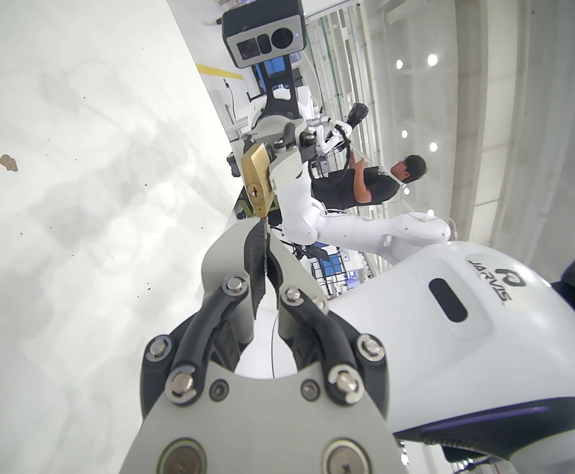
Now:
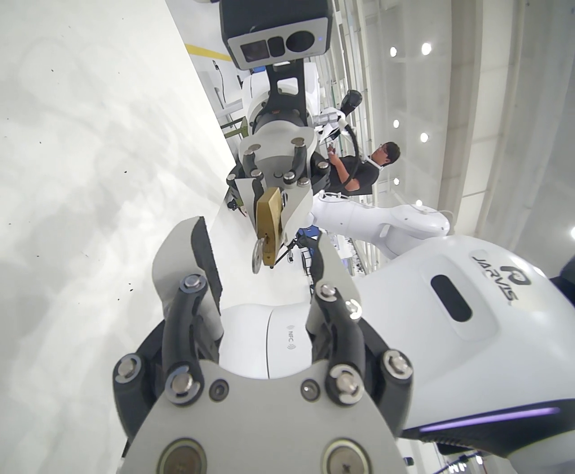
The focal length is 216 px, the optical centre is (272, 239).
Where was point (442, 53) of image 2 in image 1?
[448, 63]
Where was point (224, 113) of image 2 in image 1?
[234, 128]
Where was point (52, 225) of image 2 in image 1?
[84, 229]
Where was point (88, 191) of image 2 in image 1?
[114, 201]
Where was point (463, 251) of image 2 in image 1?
[460, 255]
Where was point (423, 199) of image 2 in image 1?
[435, 208]
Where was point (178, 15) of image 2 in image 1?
[191, 37]
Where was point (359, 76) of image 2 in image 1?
[365, 89]
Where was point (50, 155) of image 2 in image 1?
[83, 169]
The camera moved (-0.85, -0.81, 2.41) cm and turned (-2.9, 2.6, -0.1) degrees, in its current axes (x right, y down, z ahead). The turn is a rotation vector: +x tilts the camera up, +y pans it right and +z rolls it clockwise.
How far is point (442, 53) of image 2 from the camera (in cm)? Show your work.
In image 1: (448, 63)
Lens distortion: too large to triangulate
Depth by eye: about 316.9 cm
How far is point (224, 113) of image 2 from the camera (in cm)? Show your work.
In image 1: (234, 128)
Lens distortion: small
Corrected for the turn = (234, 128) rotated by (2.9, -2.6, 0.1) degrees = (223, 113)
Disparity in x = 223 - 224 = -1 px, too small to triangulate
Depth by eye: about 220.3 cm
